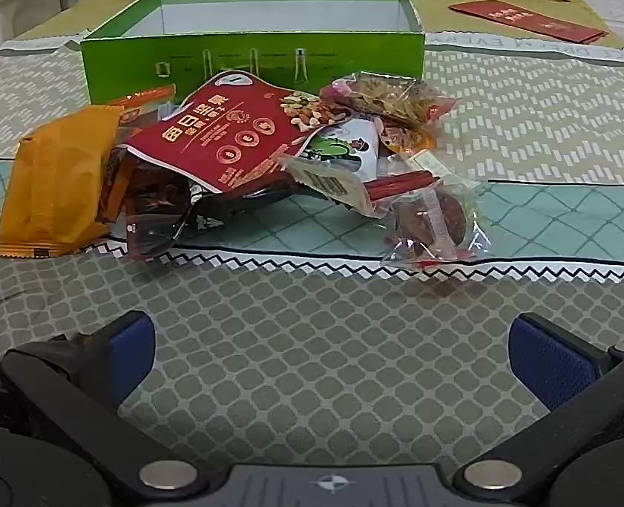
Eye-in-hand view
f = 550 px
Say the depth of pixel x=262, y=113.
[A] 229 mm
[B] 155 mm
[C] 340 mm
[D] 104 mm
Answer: C
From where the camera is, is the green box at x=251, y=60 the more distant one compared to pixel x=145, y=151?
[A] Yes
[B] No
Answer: A
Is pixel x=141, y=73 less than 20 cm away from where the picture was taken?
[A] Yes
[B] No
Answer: B
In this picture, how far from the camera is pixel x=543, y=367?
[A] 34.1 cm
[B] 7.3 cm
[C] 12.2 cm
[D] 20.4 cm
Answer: C
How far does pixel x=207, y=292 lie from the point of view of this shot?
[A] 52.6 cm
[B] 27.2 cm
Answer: B
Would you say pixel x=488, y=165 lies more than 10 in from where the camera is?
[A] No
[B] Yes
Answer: B
